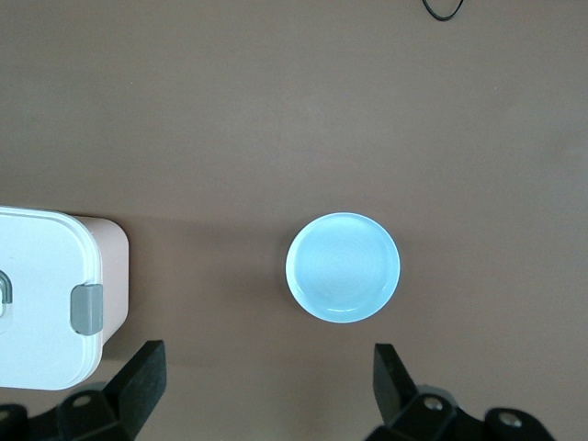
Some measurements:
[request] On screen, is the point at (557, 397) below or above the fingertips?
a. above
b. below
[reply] b.
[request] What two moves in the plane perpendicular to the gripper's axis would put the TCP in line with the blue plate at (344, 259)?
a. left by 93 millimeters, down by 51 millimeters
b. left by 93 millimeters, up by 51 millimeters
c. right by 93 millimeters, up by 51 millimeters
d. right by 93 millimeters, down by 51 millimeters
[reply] d.
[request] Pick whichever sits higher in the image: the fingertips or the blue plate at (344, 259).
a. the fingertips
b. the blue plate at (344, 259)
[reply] b.
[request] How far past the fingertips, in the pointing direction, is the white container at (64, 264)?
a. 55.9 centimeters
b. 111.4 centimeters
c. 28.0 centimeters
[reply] c.
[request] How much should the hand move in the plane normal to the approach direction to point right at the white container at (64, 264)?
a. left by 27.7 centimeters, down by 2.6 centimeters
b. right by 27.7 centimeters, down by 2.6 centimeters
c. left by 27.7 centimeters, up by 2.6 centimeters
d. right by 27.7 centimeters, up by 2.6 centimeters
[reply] a.
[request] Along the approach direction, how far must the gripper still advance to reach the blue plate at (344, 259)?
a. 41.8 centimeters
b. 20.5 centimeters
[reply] a.
